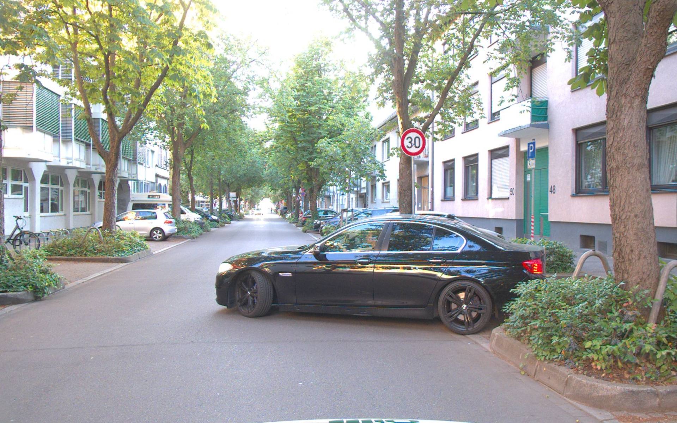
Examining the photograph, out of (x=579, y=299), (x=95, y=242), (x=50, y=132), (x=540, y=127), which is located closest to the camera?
(x=579, y=299)

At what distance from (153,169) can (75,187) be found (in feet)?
72.7

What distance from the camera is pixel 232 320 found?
7.78m

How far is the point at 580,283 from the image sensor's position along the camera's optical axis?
5.90 meters

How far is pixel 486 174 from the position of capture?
2398 cm

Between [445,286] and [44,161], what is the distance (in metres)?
23.0

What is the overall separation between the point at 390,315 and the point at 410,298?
1.20ft

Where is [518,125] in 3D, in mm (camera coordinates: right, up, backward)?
(5996, 2711, -19534)

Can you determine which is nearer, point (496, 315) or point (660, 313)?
point (660, 313)

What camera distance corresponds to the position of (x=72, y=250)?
1687 cm

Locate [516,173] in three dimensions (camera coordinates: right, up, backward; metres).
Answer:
(6.40, 1.23, -21.16)

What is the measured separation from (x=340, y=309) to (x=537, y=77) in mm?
16004

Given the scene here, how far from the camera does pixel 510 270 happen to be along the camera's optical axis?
23.7 ft

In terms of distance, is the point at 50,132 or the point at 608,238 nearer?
the point at 608,238

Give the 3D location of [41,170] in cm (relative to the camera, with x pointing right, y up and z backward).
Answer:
(-1439, 169, -2706)

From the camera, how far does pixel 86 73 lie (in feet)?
58.4

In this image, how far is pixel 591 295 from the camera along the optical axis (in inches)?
223

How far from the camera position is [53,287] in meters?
10.5

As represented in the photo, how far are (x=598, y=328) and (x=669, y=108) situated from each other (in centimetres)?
1021

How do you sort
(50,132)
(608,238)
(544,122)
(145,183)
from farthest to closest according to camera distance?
(145,183) > (50,132) > (544,122) > (608,238)

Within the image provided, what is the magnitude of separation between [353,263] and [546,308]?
268 cm

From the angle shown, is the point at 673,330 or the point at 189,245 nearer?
the point at 673,330

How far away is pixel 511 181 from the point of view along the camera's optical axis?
2147 centimetres
